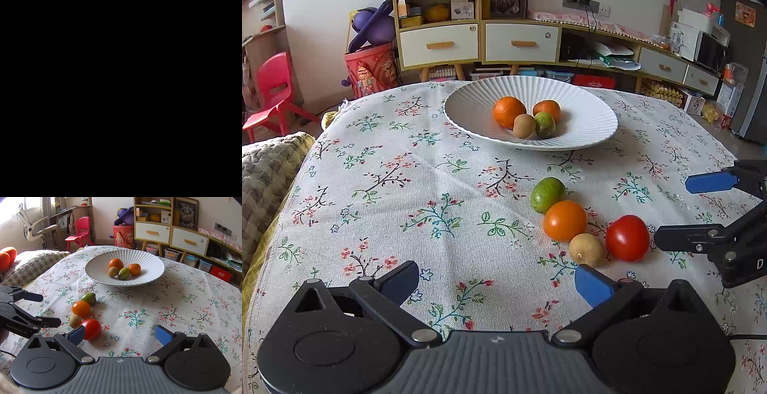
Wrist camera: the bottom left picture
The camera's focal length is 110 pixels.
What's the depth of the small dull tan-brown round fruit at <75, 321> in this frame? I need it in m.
It's roughly 0.184 m from the lens.
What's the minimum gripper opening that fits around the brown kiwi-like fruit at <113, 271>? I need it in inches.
That'd be about 1.0 in.
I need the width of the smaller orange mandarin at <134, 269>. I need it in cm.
About 3.2 cm across.
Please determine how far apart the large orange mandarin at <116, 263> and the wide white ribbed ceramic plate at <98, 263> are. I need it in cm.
Somewhere around 6.1 cm.
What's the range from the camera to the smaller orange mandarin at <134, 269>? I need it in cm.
Roughly 27.9 cm.
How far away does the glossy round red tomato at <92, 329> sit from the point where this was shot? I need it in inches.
The depth is 6.5 in.
